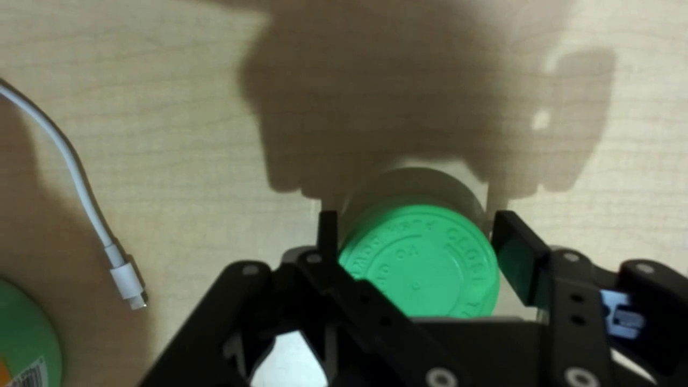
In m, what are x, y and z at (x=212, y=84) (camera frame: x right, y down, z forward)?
(-0.057, -0.047, 0.167)

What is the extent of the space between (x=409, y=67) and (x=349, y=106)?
1.20 inches

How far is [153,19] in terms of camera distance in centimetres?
16.2

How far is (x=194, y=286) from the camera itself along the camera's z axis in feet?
0.606

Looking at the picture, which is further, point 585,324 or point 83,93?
point 83,93

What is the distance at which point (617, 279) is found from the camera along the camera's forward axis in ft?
0.389

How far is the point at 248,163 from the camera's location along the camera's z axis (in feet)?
0.572

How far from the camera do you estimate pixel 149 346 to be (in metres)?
0.190

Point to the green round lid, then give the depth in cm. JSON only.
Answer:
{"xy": [424, 273], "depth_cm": 15.4}

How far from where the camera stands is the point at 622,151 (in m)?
0.177

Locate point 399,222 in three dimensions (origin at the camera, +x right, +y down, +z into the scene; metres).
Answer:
(0.020, 0.011, 0.150)

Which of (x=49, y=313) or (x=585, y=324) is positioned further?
(x=49, y=313)

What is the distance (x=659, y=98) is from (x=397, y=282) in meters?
0.141

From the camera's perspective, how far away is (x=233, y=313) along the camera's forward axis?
9.5 cm

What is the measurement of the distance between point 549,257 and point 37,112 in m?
0.206

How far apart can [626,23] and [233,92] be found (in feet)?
0.553

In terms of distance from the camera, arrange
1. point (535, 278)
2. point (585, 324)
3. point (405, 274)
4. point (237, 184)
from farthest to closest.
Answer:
point (237, 184), point (405, 274), point (535, 278), point (585, 324)

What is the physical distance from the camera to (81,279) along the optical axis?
183 mm
